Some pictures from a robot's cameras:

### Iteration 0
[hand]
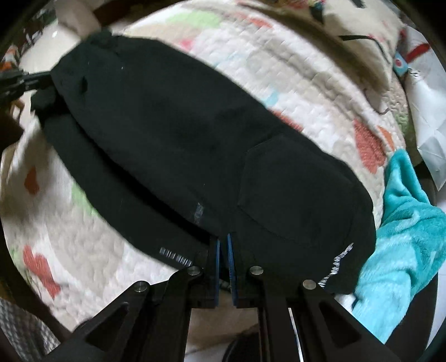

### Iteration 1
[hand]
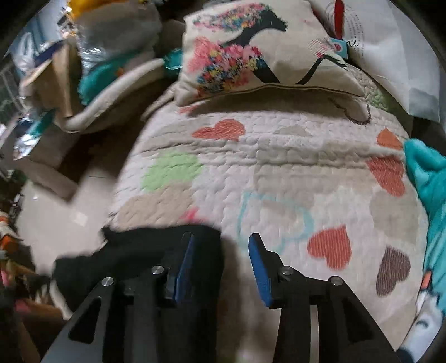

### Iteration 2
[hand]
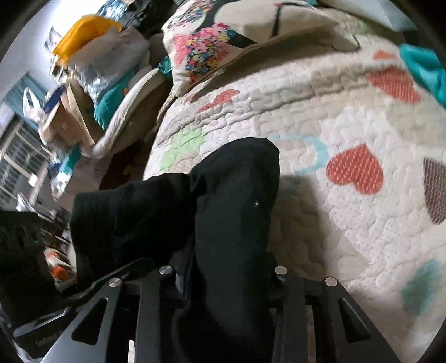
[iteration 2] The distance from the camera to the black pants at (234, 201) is 10.8 centimetres.
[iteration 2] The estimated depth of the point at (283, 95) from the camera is 20.2 centimetres.
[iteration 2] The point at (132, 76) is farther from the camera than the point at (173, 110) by 11.7 centimetres.
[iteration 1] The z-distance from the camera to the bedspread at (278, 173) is 23.5 centimetres.
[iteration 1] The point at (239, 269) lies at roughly 18.3 centimetres from the camera.
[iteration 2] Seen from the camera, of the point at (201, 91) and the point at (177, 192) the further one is the point at (201, 91).
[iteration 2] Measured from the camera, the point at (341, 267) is 10.6 centimetres away.
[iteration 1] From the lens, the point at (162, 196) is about 24.4 centimetres away.
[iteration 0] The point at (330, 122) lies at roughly 20.3 centimetres from the camera.
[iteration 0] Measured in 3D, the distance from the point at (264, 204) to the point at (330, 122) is 18.0 centimetres.
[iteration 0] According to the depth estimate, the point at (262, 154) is 15.5 centimetres from the camera.
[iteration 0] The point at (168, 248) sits 13.9 centimetres from the camera.
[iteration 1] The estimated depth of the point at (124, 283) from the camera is 6.4 centimetres.
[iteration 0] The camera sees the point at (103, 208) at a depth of 13.5 centimetres.
